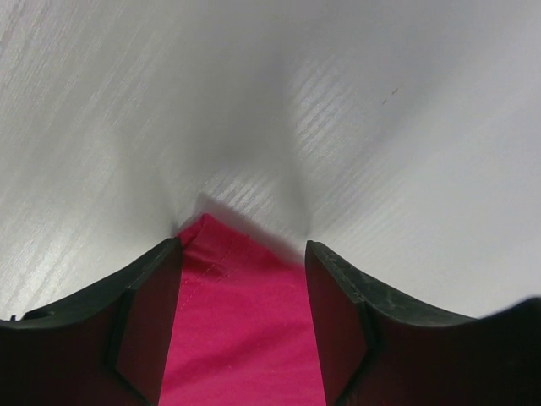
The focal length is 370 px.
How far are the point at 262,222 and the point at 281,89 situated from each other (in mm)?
54

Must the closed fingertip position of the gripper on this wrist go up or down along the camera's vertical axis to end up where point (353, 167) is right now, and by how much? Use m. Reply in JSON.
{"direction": "up", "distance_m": 0.032}

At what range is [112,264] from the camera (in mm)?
147

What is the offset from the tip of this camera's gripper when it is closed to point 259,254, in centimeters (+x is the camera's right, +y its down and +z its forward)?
(0.8, 0.3, 0.5)

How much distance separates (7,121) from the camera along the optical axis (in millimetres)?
108

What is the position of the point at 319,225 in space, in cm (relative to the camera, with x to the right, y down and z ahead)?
(2.0, 0.9, 15.3)

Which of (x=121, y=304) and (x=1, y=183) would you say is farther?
(x=1, y=183)

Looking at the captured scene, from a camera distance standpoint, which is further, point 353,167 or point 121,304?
point 353,167

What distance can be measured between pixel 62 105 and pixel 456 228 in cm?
16.4

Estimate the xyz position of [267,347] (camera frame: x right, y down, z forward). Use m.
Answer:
(-0.002, 0.070, 0.178)

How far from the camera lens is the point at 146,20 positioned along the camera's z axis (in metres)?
0.099

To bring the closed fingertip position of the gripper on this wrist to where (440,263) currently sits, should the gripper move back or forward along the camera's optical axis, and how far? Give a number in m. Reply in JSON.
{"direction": "forward", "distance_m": 0.031}

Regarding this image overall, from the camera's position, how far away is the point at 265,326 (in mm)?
172

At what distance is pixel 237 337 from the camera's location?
17.2 centimetres

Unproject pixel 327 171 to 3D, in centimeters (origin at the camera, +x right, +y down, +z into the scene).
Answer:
(2.1, -1.2, 13.9)

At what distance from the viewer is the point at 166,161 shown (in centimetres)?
12.5

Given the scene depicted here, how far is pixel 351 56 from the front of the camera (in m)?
0.115

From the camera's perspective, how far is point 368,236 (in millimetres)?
162

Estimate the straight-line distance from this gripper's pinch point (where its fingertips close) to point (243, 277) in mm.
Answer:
17

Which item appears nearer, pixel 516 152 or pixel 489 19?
pixel 489 19

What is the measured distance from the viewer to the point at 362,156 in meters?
0.138

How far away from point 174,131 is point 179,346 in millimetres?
105

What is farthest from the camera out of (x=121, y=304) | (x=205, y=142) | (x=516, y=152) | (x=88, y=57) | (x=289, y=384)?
(x=289, y=384)

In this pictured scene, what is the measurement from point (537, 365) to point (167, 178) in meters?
0.114

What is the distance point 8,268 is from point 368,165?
14.8 centimetres

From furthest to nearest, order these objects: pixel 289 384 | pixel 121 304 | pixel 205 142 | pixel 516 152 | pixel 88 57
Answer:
1. pixel 289 384
2. pixel 516 152
3. pixel 205 142
4. pixel 88 57
5. pixel 121 304

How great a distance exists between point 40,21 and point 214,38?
0.155 ft
